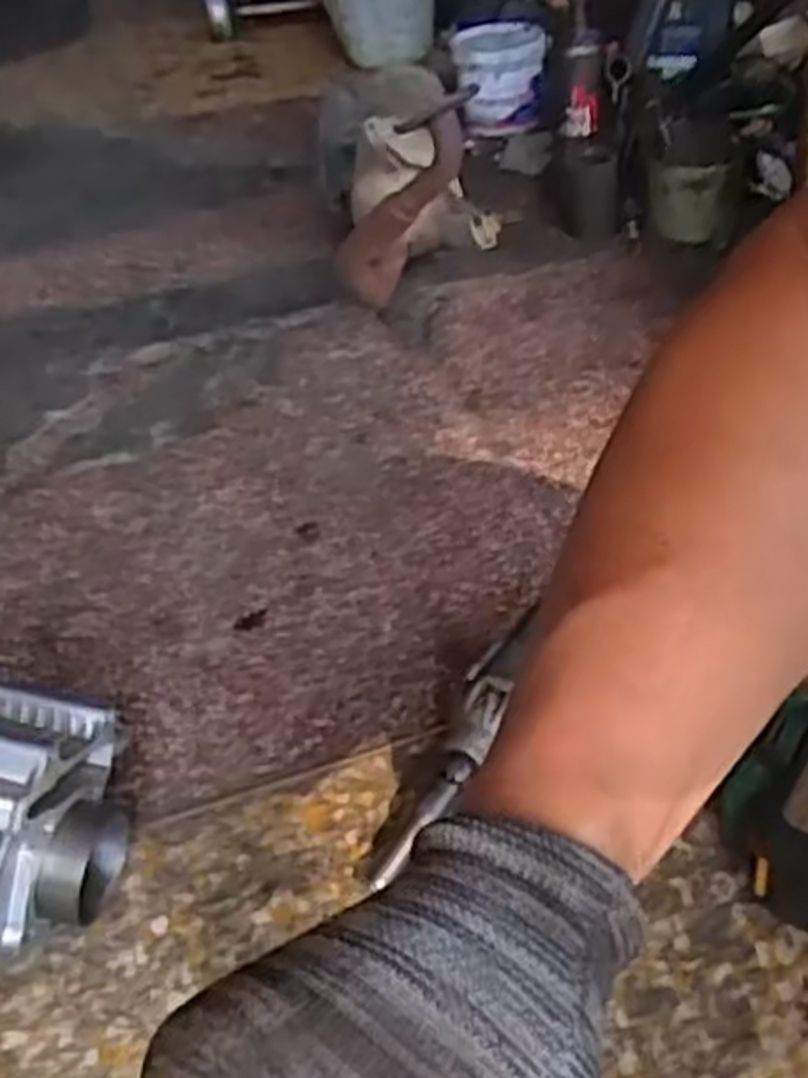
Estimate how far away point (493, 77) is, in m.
1.419
